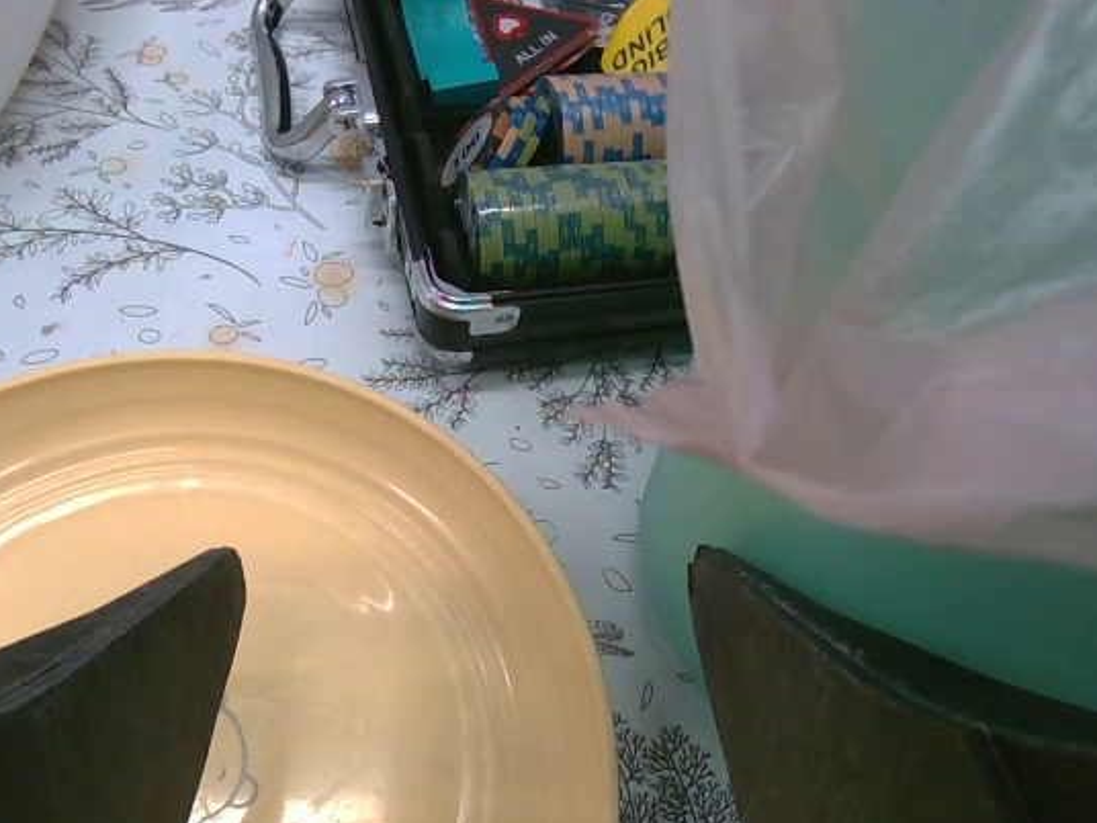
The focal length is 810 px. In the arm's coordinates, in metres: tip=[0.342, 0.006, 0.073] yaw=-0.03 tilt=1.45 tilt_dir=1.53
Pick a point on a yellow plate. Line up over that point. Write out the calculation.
Yellow plate: pixel (410, 789)
Going straight down, the gripper lands at: (445, 665)
Error right in the image ≈ -0.007 m
Error up in the image ≈ -0.027 m
Image right, in the arm's axes = (cos(yaw), sin(yaw)) = (cos(-0.03), sin(-0.03)) = (1.000, -0.030)
Image up, in the arm's axes = (-sin(yaw), cos(yaw)) = (0.030, 1.000)
Move = error right × image right + error up × image up = -0.007 × (1.000, -0.030) + (-0.027) × (0.030, 1.000) = (-0.008, -0.027) m
New position = tip + move = (0.342, 0.006) + (-0.008, -0.027) = (0.334, -0.021) m
Length of the move = √((-0.008)² + (-0.027)²) = 0.028 m
Lined up already (within 0.02 m)? 0.028 ≥ 0.02, so no
